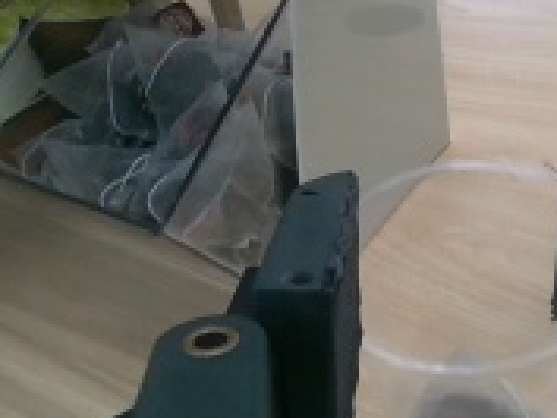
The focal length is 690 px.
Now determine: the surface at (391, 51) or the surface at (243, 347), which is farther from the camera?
The surface at (391, 51) lies farther out.
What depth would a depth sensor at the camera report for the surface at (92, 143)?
Approximately 12.3 in.
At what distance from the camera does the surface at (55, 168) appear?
It's 11.7 in away.
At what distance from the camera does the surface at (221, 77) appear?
Somewhere near 11.2 in.
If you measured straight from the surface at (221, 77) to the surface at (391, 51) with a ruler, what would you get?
Approximately 2.8 in.
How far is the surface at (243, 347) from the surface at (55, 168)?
About 9.5 in apart.
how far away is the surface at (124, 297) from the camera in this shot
12.4 in, roughly.
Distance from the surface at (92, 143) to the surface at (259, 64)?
About 4.5 in.
